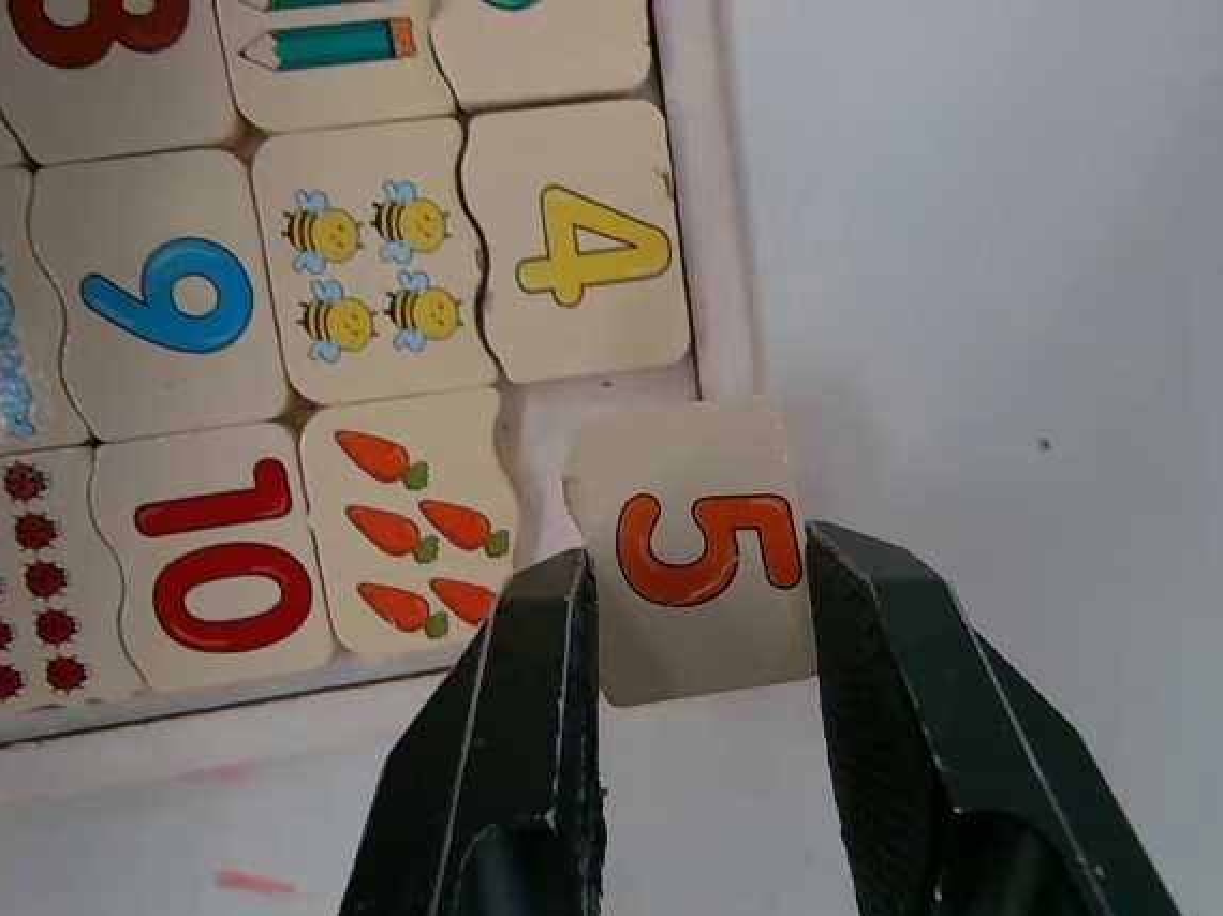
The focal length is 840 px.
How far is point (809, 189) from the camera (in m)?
0.117
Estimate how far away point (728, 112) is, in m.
0.113
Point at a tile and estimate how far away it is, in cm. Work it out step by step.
Pixel: (565, 183)
Endpoints: (559, 108), (590, 372)
Apparent size = √((590 - 559)² + (372 - 108)²) = 266 px
Actual size ≈ 3.5 cm
Depth = focal length × actual size / apparent size = 840 × 3.5 / 266 = 11.1 cm
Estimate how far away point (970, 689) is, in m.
0.068
